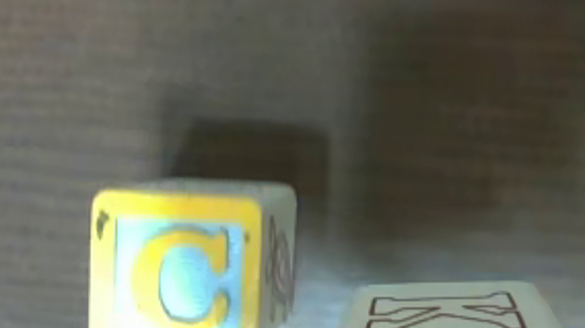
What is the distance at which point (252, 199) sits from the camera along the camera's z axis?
4.84 inches

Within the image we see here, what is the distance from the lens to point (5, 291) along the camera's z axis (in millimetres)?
163

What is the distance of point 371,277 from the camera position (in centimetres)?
14.7

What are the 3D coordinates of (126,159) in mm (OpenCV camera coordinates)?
(-35, -1, 156)

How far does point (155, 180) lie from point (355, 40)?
0.053 metres

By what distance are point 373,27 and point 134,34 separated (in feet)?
0.168

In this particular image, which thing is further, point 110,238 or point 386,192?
point 386,192

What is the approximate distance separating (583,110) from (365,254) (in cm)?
5.7

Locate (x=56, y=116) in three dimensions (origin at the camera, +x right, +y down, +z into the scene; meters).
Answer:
(-0.049, -0.010, 0.159)

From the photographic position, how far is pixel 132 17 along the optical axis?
154 mm

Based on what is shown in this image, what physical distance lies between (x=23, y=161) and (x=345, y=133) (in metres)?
0.070

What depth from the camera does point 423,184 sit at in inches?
5.65

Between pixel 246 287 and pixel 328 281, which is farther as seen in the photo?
pixel 328 281

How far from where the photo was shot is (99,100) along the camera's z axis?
0.157m

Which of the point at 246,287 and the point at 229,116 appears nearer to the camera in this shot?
the point at 246,287

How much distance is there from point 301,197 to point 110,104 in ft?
0.150

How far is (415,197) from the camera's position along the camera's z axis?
0.144m

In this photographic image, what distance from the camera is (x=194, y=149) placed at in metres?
0.153

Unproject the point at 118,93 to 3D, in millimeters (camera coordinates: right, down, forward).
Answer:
(-36, -15, 156)

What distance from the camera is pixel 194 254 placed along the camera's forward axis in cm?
12.2
